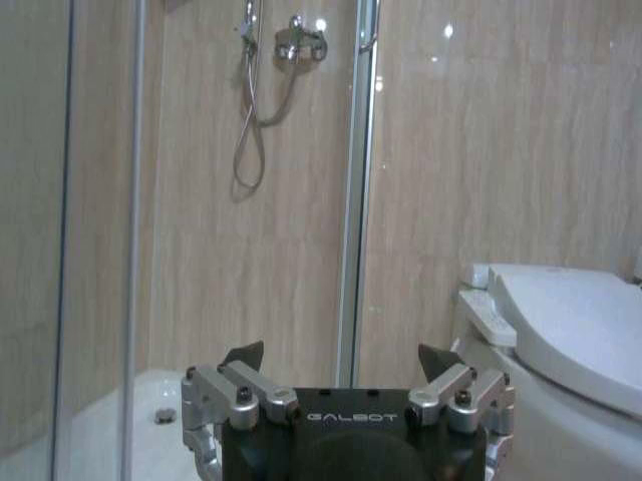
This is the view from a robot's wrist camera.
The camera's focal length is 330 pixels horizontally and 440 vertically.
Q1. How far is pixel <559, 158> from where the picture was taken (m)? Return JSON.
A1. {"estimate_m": 1.28}

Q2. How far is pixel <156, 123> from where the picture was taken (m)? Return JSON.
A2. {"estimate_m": 1.32}

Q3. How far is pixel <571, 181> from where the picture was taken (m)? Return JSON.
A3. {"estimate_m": 1.27}

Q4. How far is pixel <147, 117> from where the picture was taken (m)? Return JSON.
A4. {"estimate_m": 1.27}

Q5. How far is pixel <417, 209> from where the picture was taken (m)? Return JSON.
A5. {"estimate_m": 1.29}

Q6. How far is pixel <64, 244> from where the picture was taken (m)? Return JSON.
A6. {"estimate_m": 0.67}

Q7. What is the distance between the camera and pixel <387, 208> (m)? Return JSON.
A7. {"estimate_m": 1.30}

